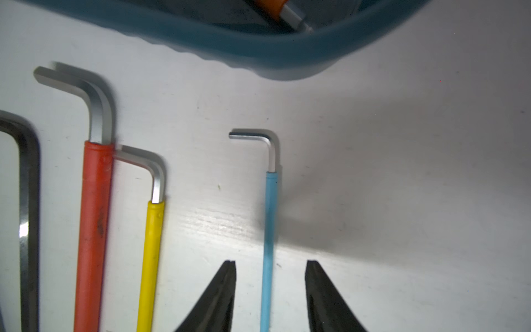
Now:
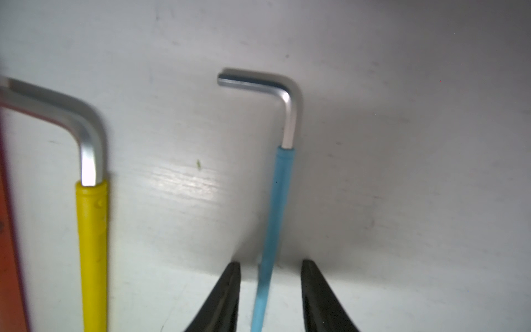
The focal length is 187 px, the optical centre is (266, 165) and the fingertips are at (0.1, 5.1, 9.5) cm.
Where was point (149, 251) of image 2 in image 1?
[186, 251]
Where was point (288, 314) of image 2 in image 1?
[290, 314]
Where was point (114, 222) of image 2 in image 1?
[165, 230]
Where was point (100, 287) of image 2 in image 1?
[153, 280]
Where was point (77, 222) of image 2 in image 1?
[145, 228]
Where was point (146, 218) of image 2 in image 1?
[186, 225]
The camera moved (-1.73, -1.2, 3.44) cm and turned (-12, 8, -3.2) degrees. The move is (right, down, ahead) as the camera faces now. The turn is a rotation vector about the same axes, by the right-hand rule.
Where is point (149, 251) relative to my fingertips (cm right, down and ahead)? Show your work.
Match in image 1: (186, 251)
Lens distortion: small
Corrected for the turn = (186, 251) rotated by (12, -8, 3.2) degrees = (156, 206)
Parallax in y = 206 - 251 = -45 px
Pixels from centre = 206 - 165 = 41 px
Depth = (focal length * move down - pixels from centre * move ahead) / parallax = (187 * (-1.2) - 41 * 3.44) / (-45) = (-224.4 - 141.04) / (-45) = -365.44 / (-45) = 8.1 cm
Right of the camera ~ -5.1 cm
Down from the camera ~ 3.5 cm
From the fingertips = (right, down, depth) - fingertips = (-5.1, 3.5, 8.1) - (0.1, 5.1, 9.5) = (-5.2, -1.6, -1.4) cm
Is that point where the fingertips would close? no
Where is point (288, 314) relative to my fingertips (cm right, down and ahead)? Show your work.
Match in image 1: (290, 314)
Lens distortion: small
Corrected for the turn = (290, 314) rotated by (12, -8, 3.2) degrees = (256, 258)
Parallax in y = 258 - 314 = -56 px
Pixels from centre = 258 - 165 = 93 px
Depth = (focal length * move down - pixels from centre * move ahead) / parallax = (187 * (-1.2) - 93 * 3.44) / (-56) = (-224.4 - 319.92) / (-56) = -544.32 / (-56) = 9.7 cm
Right of the camera ~ 1.2 cm
Down from the camera ~ 7.3 cm
From the fingertips = (right, down, depth) - fingertips = (1.2, 7.3, 9.7) - (0.1, 5.1, 9.5) = (1.1, 2.2, 0.2) cm
Is that point where the fingertips would close? no
